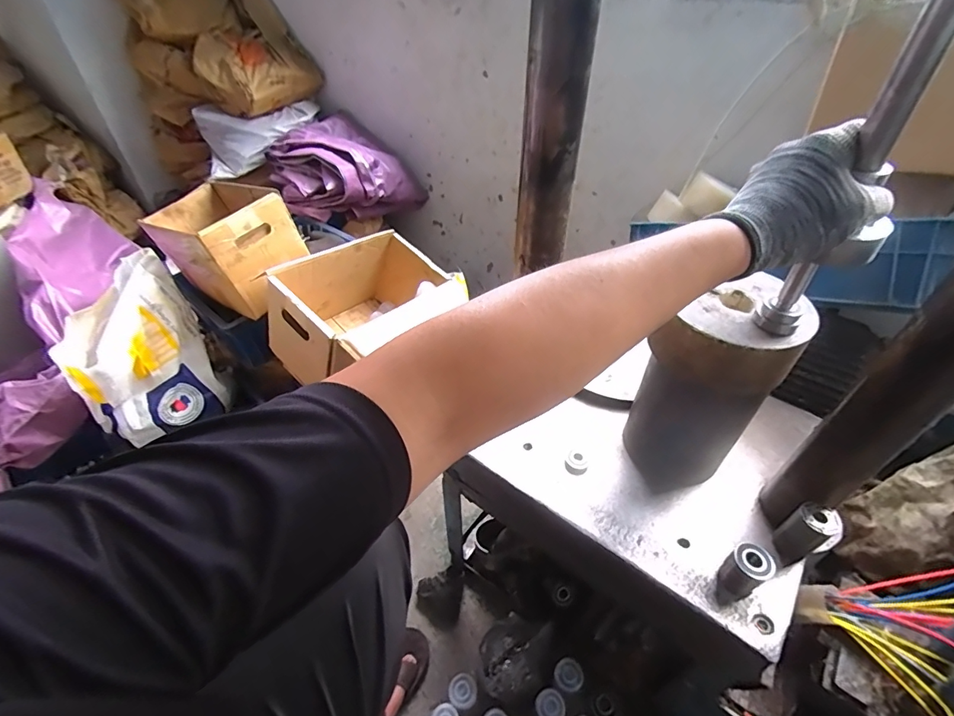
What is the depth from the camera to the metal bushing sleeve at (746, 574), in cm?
48.8
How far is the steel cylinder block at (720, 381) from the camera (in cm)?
53.7
